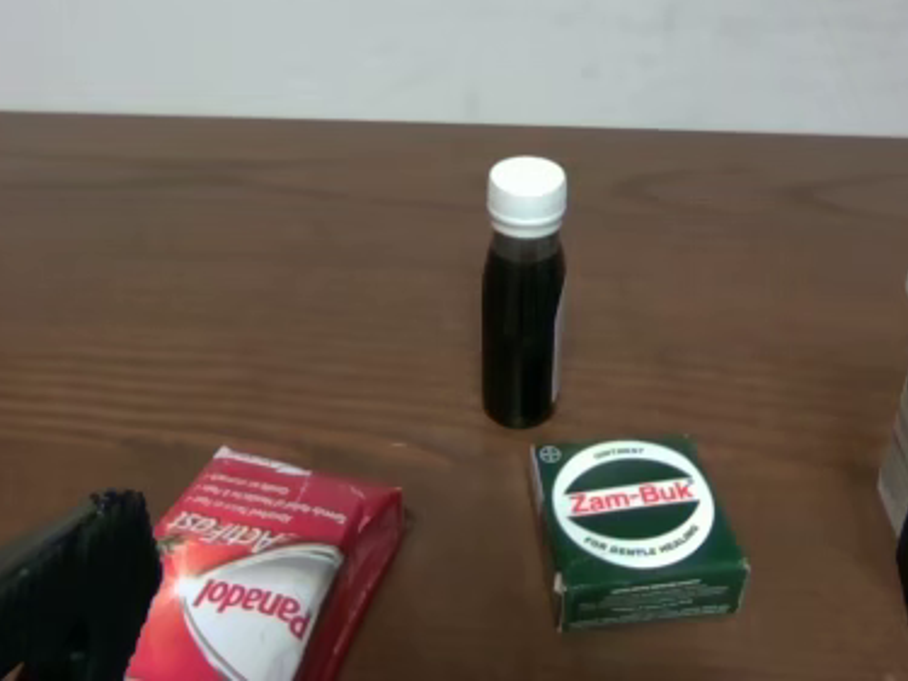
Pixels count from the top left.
how far forward along the approach axis is the green Zam-Buk box at [645, 558] relative to the finger tips -> 116 mm
Teleop check — nudging the hand 80 mm forward, would it still be short of the white cap at [529, 182]? (yes/no) -> yes
So is the green Zam-Buk box at [645, 558] left of the fingers, or right of them? -> right
Estimate the left/right move needed to align the gripper with the white cap at [529, 182]. -> 8 mm right
In its own camera frame, must the tool tip rise or drop to point straight at the green Zam-Buk box at [645, 558]? -> down
